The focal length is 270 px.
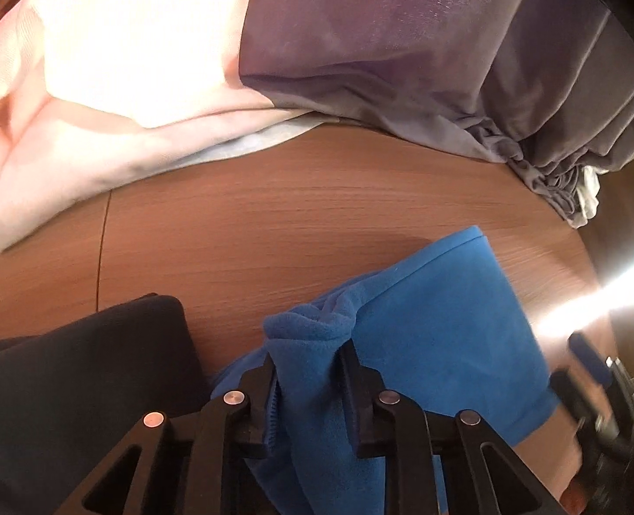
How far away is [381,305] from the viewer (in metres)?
0.148

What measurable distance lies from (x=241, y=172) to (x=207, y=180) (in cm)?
3.1

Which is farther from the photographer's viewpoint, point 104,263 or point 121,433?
point 104,263

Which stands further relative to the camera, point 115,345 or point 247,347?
point 247,347

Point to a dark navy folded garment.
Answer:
[71, 376]

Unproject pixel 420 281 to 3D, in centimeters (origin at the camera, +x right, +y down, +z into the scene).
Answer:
(6.6, 1.4, 16.3)

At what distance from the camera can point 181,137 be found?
19.8 cm

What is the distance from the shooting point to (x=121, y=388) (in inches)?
3.03

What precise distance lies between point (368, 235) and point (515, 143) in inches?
16.78

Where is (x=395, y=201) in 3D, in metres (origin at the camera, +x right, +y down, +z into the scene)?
(0.077, -0.056, 0.254)

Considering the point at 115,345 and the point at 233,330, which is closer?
the point at 115,345

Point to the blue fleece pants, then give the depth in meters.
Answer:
[434, 333], 0.154 meters

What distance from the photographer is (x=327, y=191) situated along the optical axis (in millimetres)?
236

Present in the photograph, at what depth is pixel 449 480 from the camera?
0.049 metres

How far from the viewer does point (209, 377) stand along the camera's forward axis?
0.139 m

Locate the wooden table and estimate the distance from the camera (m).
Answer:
(312, 219), 0.215 m

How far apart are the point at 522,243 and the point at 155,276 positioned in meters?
0.425

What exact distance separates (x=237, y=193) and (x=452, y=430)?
0.691ft

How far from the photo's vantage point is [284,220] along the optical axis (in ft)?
0.683

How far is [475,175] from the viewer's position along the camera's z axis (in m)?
0.341
